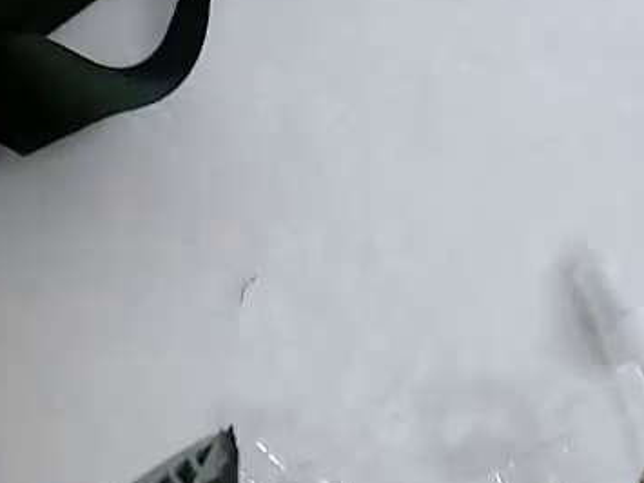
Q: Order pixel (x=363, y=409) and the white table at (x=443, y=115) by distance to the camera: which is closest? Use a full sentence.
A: Comparing pixel (x=363, y=409) and the white table at (x=443, y=115), the smaller distance from the camera belongs to pixel (x=363, y=409).
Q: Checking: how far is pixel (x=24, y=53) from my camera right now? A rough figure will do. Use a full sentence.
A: From where the picture was taken, pixel (x=24, y=53) is about 284 millimeters away.
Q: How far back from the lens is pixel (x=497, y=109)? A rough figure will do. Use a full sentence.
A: Seen from the camera, pixel (x=497, y=109) lies at a depth of 343 millimeters.
